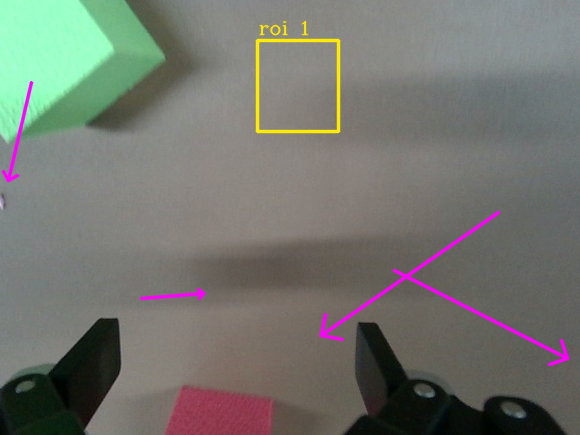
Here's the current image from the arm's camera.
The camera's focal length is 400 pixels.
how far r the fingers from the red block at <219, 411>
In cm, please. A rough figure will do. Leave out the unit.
11
